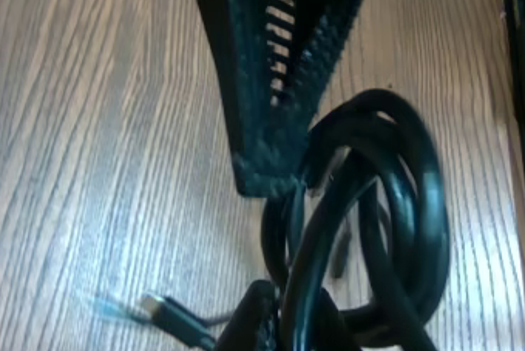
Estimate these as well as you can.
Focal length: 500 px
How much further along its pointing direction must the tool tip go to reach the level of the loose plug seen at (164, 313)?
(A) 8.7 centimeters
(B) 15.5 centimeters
B

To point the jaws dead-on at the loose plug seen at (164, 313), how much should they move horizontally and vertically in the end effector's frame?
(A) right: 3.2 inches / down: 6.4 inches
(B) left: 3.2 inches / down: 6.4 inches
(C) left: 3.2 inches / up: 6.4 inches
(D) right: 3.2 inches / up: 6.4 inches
B

